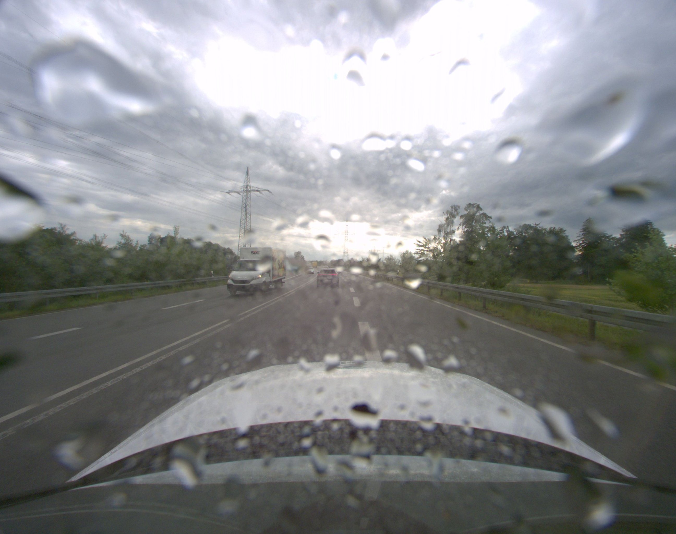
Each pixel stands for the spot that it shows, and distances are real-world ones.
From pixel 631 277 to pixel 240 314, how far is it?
1350 cm

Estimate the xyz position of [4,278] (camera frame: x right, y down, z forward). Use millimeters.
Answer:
(-16104, 627, 12048)

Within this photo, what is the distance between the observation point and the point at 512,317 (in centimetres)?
718

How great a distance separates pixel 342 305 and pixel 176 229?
71.7 feet

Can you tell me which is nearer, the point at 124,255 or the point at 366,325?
the point at 366,325

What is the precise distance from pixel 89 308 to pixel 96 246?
11.0 meters

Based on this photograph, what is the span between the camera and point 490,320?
274 inches

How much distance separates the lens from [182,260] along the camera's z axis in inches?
1012

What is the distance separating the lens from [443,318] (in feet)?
24.0

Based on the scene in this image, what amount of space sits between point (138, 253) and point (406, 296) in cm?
2081

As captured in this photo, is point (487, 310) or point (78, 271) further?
point (78, 271)

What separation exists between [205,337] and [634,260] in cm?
1445

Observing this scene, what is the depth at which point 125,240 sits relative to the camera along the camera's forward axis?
71.8 feet

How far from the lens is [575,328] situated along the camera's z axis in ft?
21.0

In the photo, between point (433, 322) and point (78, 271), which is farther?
point (78, 271)

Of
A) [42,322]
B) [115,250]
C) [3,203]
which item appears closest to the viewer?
[42,322]

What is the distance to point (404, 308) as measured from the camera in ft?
30.8

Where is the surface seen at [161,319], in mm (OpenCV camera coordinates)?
(-5635, 1650, 7861)

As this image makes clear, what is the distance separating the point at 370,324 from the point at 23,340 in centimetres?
792

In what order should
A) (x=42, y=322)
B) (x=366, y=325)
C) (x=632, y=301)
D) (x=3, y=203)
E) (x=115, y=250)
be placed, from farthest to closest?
(x=115, y=250) > (x=3, y=203) > (x=632, y=301) > (x=42, y=322) > (x=366, y=325)

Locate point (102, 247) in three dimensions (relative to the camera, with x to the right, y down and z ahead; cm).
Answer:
(-1725, -131, 1818)

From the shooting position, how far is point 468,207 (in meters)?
55.8

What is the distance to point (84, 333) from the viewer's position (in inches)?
245
